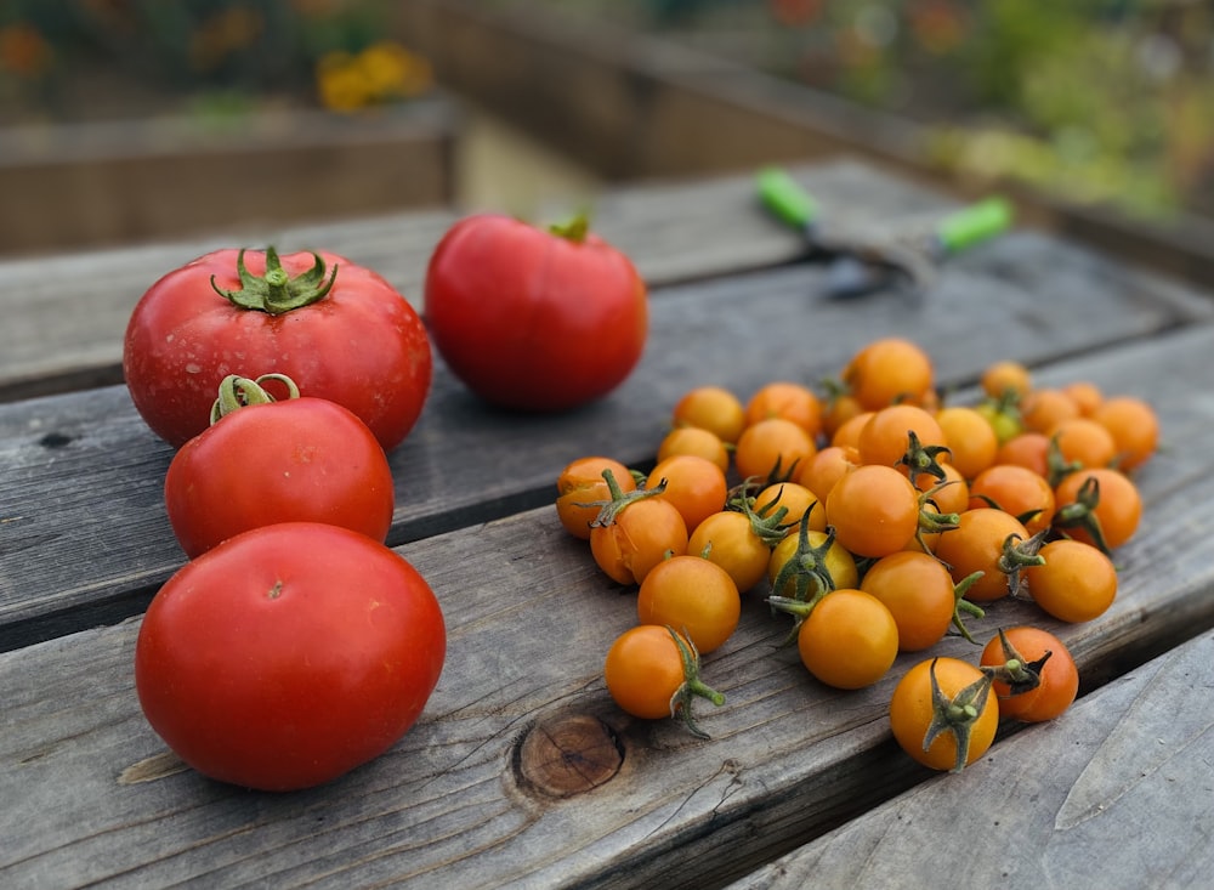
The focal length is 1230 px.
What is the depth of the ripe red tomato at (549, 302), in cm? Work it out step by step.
Opposite edges: (423, 311), (648, 311)
Real size ≈ 7.8 cm
Apparent size = 648 - 423 = 225 px
Distance from the camera = focal length * real size / apparent size = 1230 * 7.8 / 225 = 42.6 cm
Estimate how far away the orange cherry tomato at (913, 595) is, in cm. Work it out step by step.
Opposite edges: (882, 558), (938, 642)
Real size ≈ 2.7 cm
Apparent size = sqrt((938 - 882)^2 + (642 - 558)^2) = 101 px
Distance from the camera = focal length * real size / apparent size = 1230 * 2.7 / 101 = 32.9 cm
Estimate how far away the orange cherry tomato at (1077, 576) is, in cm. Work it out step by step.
Opposite edges: (1026, 581), (1118, 581)
Real size ≈ 2.6 cm
Apparent size = 1118 - 1026 = 92 px
Distance from the camera = focal length * real size / apparent size = 1230 * 2.6 / 92 = 34.8 cm
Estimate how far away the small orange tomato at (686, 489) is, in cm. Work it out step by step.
Opposite edges: (665, 459), (716, 513)
Real size ≈ 2.2 cm
Apparent size = sqrt((716 - 665)^2 + (513 - 459)^2) = 74 px
Distance from the camera = focal length * real size / apparent size = 1230 * 2.2 / 74 = 36.6 cm
